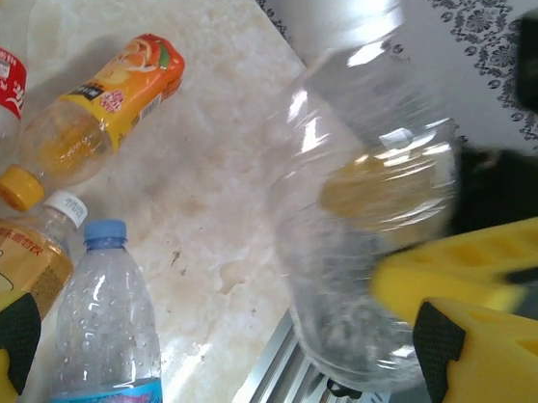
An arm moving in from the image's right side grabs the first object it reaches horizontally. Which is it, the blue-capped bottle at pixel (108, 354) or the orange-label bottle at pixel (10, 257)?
the blue-capped bottle

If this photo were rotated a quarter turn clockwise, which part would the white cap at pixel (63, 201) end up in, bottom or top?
top

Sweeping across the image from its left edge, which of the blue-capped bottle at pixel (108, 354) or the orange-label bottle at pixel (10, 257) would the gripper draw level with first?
the orange-label bottle

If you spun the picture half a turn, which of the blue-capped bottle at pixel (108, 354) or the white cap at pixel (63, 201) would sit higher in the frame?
the blue-capped bottle

